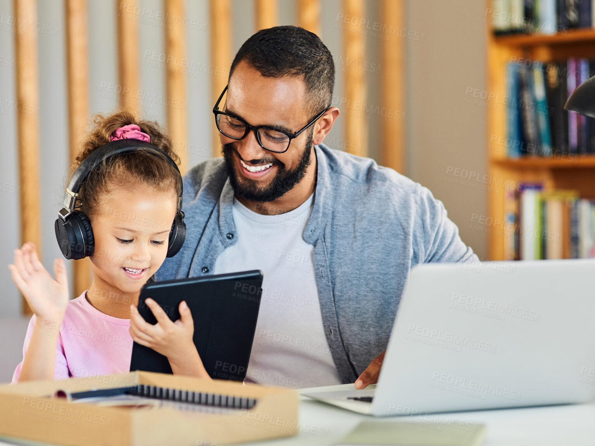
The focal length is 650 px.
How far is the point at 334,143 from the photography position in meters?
2.52

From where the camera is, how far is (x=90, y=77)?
80.0 inches

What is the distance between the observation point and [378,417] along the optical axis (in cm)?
83

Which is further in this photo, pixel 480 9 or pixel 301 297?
pixel 480 9

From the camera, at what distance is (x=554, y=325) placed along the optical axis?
2.69 feet

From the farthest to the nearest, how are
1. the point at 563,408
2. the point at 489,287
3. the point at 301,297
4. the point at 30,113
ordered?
the point at 30,113
the point at 301,297
the point at 563,408
the point at 489,287

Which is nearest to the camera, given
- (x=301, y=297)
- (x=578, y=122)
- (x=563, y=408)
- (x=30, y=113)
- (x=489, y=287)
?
(x=489, y=287)

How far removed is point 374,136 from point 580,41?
835 mm

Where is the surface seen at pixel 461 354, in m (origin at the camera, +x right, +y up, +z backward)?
(0.20, -0.16, -0.79)

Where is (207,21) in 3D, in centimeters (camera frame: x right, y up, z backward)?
(-31, 69, -225)

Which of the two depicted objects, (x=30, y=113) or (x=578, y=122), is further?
(x=578, y=122)

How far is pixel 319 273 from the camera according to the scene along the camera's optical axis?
145 cm

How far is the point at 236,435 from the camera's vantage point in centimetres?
69

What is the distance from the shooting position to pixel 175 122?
81.3 inches

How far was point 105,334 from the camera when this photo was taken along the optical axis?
3.89 feet

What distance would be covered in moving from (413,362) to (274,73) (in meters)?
0.80

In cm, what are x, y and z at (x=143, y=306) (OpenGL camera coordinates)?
(-21, -11, -89)

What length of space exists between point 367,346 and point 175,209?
1.74ft

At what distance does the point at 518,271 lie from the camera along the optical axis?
0.76 m

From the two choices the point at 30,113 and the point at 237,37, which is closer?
the point at 30,113

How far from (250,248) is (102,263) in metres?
0.44

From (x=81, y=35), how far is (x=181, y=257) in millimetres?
812

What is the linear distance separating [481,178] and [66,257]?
166cm
